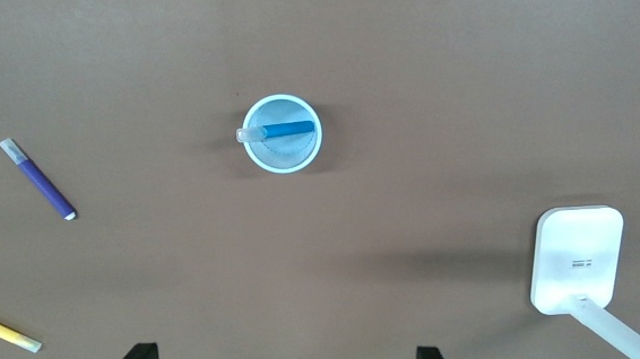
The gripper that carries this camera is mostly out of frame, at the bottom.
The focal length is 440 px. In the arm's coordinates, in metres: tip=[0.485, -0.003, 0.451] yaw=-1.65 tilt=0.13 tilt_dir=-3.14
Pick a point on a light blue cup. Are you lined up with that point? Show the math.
Light blue cup: pixel (286, 154)
Spot straight below the gripper: (305, 160)
Gap right in the image ≈ -0.025 m
Gap up in the image ≈ 0.012 m
Image right, in the arm's axes = (cos(yaw), sin(yaw)) = (cos(-1.65), sin(-1.65)) = (-0.079, -0.997)
Image up, in the arm's axes = (-sin(yaw), cos(yaw)) = (0.997, -0.079)
Move = gap right × image right + gap up × image up = -0.025 × (-0.079, -0.997) + 0.012 × (0.997, -0.079) = (0.014, 0.024) m
Goal = tip + move = (0.485, -0.003) + (0.014, 0.024) = (0.499, 0.021) m
Distance to move = √(0.014² + 0.024²) = 0.028 m
Lined up (within 0.02 m)? 0.028 ≥ 0.02, so no
